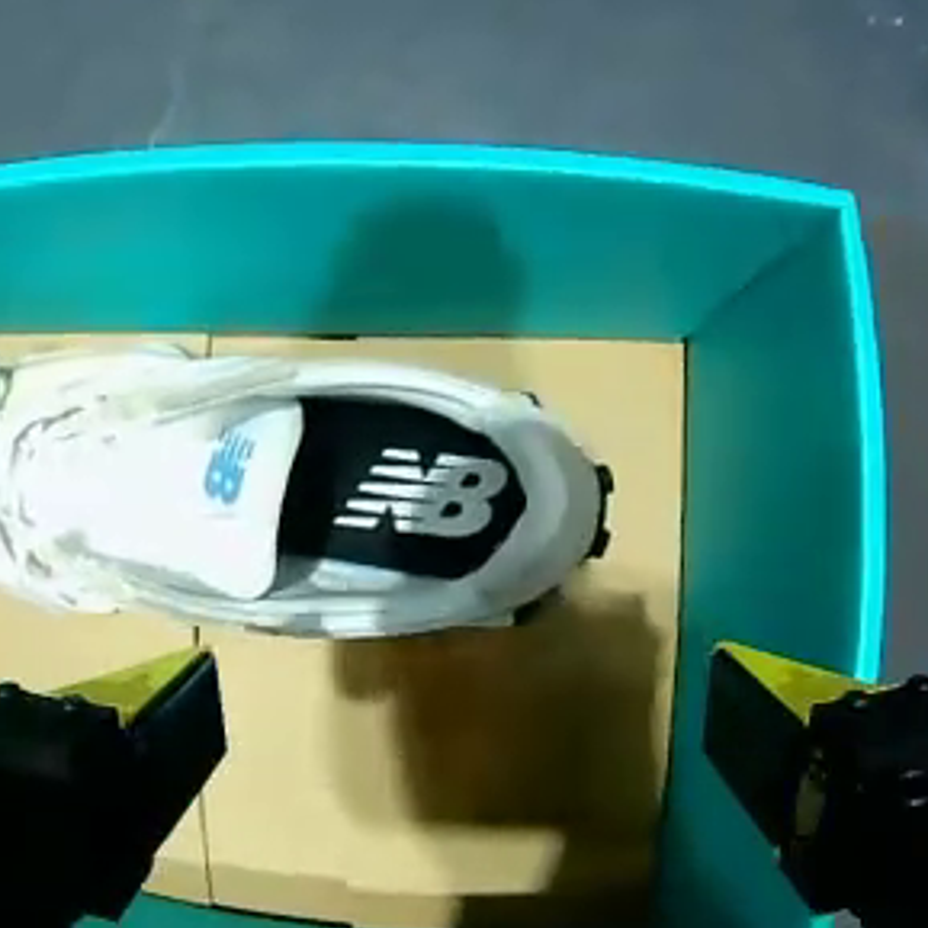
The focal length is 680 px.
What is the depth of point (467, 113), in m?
0.312
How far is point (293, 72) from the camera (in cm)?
31.2
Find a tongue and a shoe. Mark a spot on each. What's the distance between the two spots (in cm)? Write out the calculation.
Tongue: pixel (181, 496), depth ~ 18.1 cm
Shoe: pixel (33, 496), depth ~ 18.4 cm
Difference in the image plane ~ 5.6 cm
Depth difference = 18.4 - 18.1 = 0.3 cm
Straight-line distance = sqrt(difference in the image plane**2 + depth difference**2) = sqrt(5.6**2 + 0.3**2) = 5.6 cm
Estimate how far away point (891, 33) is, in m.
0.338
